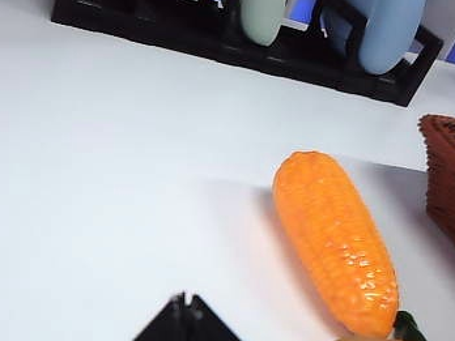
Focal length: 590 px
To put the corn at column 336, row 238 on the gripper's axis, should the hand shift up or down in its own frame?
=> Down
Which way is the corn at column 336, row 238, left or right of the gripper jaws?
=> Right
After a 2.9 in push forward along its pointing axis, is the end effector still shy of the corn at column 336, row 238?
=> Yes
